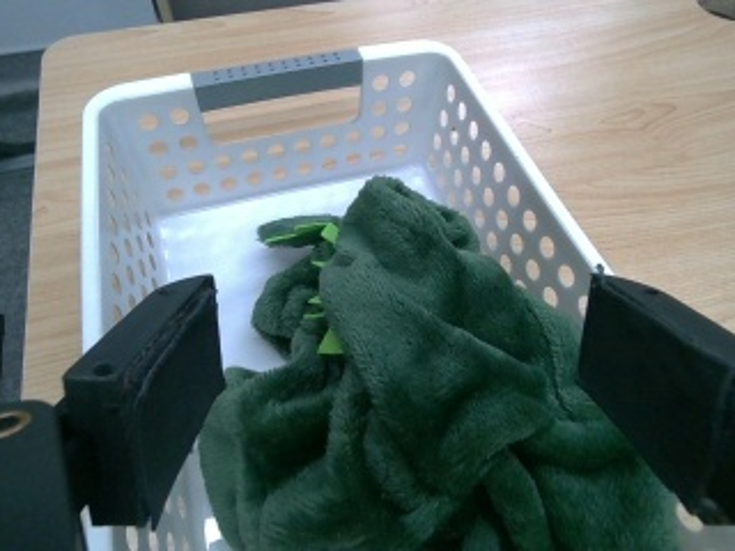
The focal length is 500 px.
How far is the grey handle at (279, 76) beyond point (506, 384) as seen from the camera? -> The grey handle at (279, 76) sits 7.8 centimeters further back.
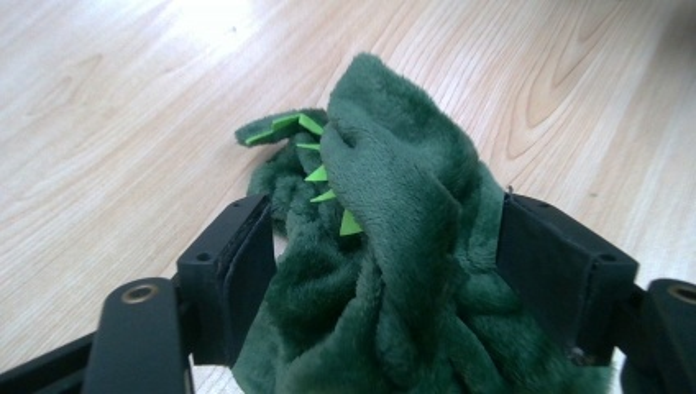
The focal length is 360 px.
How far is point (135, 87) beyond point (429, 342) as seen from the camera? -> Point (135, 87) sits 13.1 centimeters further back.
